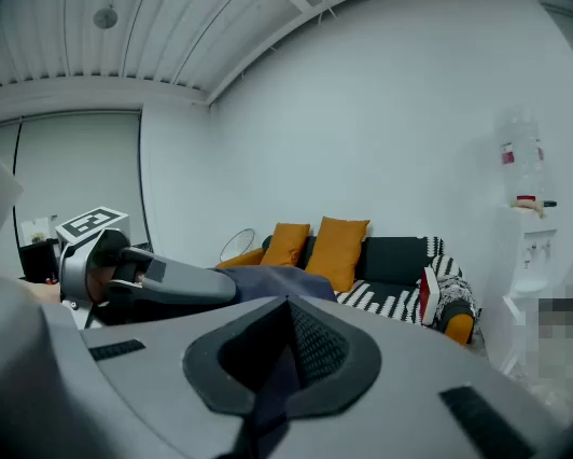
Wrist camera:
Prompt: Tell me the distance between point (195, 239) and point (148, 148).
(A) 0.93 metres
(B) 1.37 metres
Response: B

Prompt: what's the real distance point (145, 145) to point (136, 221)
(A) 0.53 metres
(B) 0.96 metres
(C) 0.29 metres
Response: B

Prompt: Need depth of point (148, 148) from the camera.
(A) 0.81 metres
(B) 1.55 metres
Response: B

Prompt: What distance separates point (136, 221) from the camera?
(A) 1.60 metres
(B) 2.43 metres
Response: A

Prompt: Please tell me the depth of point (145, 145) as seen from the camera.
(A) 3.30 metres
(B) 1.52 metres
(C) 7.16 metres
Response: B

Prompt: Which has the lower depth value, point (195, 239) or point (344, 190)?
(A) point (344, 190)
(B) point (195, 239)
Response: A

